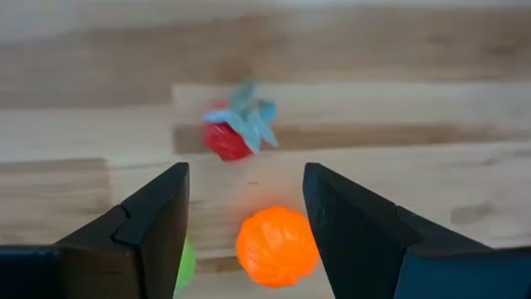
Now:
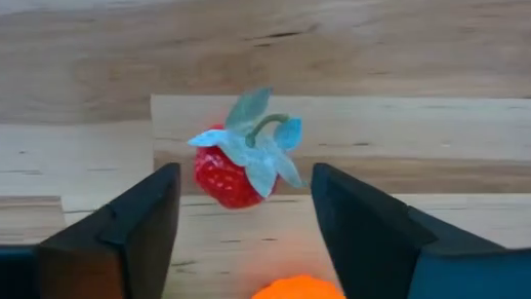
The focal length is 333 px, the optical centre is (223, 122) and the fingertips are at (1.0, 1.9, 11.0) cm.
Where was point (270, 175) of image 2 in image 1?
[257, 138]
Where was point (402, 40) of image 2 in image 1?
[343, 46]
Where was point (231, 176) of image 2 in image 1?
[231, 140]
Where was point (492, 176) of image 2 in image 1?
[404, 134]
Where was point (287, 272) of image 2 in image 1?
[266, 205]
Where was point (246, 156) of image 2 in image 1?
[241, 127]
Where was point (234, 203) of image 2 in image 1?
[232, 158]
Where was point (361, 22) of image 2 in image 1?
[316, 34]
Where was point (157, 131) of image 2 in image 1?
[176, 110]
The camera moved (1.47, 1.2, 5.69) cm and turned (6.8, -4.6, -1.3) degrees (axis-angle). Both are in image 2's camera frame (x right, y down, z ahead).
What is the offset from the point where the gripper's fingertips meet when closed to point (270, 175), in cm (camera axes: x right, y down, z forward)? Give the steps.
Match in image 1: (257, 138)
Lens distortion: small, but the parallax is too slight for a reliable depth
Depth ≈ 10.5 cm
Right of the camera = (x - centre x) · depth / focal length = (270 - 223) · 10.5 / 333 = 1.5 cm
Down from the camera = (y - centre y) · depth / focal length = (175 - 122) · 10.5 / 333 = 1.7 cm
From the fingertips = (right, down, depth) - fingertips = (1.5, 1.7, 10.5) - (1.0, 1.9, 11.0) = (0.5, -0.2, -0.5) cm
Between the fingers? yes
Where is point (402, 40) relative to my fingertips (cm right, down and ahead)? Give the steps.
Match in image 1: (343, 46)
Lens distortion: small
With the camera's turn undone = (343, 46) rotated by (-6.8, 4.6, 1.3) degrees = (373, 88)
Shift in y = 88 - 40 = 48 px
Pixels from centre = 88 - 122 = -34 px
Depth = (focal length · move down - pixels from centre · move ahead) / shift = (333 · 1.2 - (-34) · 5.69) / 48 = (399.6 - (-193.46)) / 48 = 593.06 / 48 = 12.4 cm
Right of the camera = (x - centre x) · depth / focal length = (402 - 223) · 12.4 / 333 = 6.7 cm
Down from the camera = (y - centre y) · depth / focal length = (40 - 122) · 12.4 / 333 = -3.1 cm
From the fingertips = (right, down, depth) - fingertips = (6.7, -3.1, 12.4) - (1.0, 1.9, 11.0) = (5.7, -5.0, 1.4) cm
Between the fingers? no
